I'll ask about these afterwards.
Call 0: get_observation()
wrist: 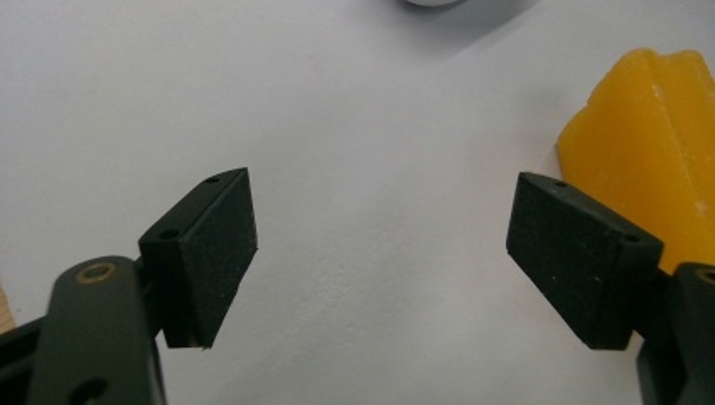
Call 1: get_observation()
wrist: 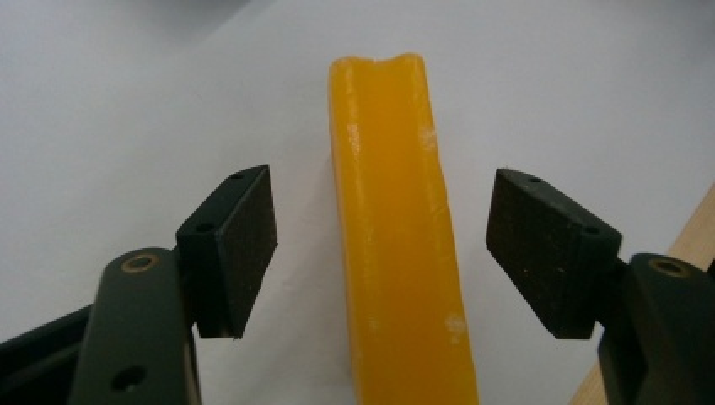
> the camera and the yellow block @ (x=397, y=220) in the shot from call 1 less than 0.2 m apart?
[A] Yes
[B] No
A
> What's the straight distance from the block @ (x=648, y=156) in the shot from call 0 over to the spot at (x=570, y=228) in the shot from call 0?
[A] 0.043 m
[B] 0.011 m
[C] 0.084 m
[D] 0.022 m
C
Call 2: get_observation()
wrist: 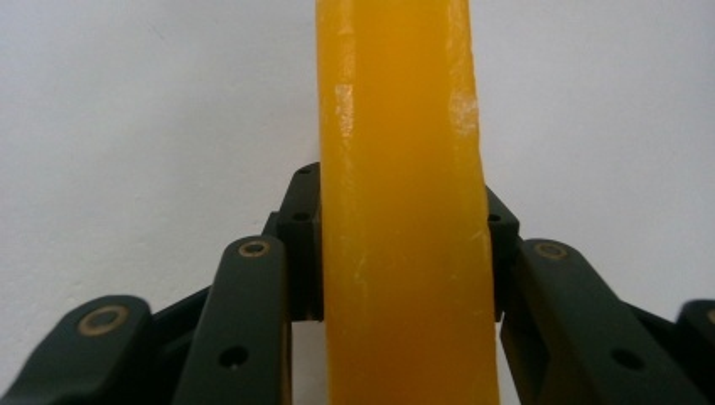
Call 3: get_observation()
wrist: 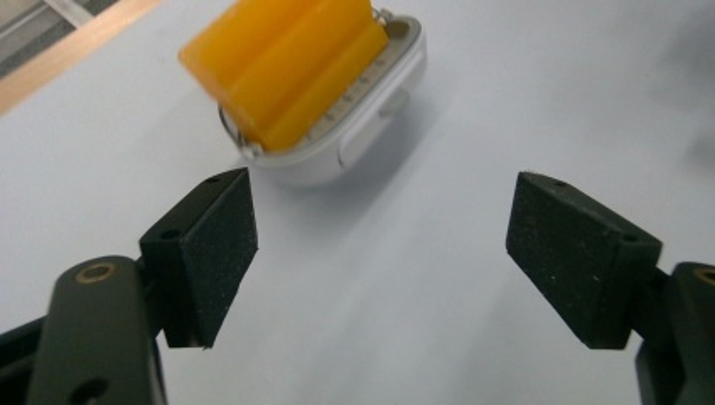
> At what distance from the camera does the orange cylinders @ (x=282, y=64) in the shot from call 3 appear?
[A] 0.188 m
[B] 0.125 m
A
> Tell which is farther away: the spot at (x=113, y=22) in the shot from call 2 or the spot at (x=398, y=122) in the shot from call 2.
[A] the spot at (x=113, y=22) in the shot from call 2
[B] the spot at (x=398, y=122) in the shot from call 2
A
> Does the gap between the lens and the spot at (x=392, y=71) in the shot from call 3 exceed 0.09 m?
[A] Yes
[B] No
A
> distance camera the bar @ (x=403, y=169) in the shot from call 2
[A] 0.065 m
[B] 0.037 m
A
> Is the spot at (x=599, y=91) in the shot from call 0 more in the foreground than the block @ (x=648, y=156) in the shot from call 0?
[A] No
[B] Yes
A
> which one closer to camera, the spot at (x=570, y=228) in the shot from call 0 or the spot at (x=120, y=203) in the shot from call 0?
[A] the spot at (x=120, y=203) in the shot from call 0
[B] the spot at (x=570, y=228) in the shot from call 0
B
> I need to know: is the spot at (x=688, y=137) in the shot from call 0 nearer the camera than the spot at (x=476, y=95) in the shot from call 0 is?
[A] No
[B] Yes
B
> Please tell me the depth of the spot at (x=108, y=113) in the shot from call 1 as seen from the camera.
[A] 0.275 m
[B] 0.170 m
B
